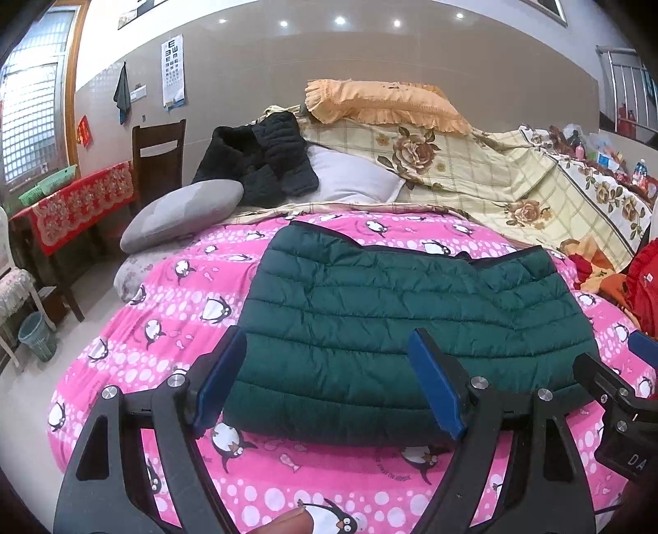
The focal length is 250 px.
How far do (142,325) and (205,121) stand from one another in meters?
1.342

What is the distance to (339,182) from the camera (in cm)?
80.0

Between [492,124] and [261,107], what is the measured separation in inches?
50.13

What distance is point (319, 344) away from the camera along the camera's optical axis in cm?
21.0

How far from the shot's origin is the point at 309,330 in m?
0.223

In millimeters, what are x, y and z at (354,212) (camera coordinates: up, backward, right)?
(140, -619, 71)

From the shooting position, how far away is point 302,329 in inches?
8.77

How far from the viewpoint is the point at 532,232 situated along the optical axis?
2.331ft

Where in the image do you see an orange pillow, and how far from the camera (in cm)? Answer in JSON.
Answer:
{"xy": [382, 103], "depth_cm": 82.4}

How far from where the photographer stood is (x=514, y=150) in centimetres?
89.1

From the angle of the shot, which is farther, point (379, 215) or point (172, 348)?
point (379, 215)

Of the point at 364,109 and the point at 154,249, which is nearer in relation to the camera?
the point at 154,249

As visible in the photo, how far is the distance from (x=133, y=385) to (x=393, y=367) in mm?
324

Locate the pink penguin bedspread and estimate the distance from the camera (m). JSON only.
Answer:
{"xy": [172, 329], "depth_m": 0.333}

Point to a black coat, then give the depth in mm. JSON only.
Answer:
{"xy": [263, 160], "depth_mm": 825}

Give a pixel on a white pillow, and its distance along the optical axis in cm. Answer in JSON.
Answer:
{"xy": [349, 181], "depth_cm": 80.5}

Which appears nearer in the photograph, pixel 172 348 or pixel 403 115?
pixel 172 348

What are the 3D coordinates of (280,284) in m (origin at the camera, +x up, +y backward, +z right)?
(-0.017, -0.274, -0.049)

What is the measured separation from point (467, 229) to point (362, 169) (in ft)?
1.599

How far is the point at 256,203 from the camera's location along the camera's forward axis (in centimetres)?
80.1

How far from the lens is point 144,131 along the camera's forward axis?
30.00 inches

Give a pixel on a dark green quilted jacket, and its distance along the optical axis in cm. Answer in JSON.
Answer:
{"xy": [411, 296], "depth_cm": 24.7}

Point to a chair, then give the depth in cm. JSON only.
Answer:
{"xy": [158, 152], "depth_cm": 96.9}
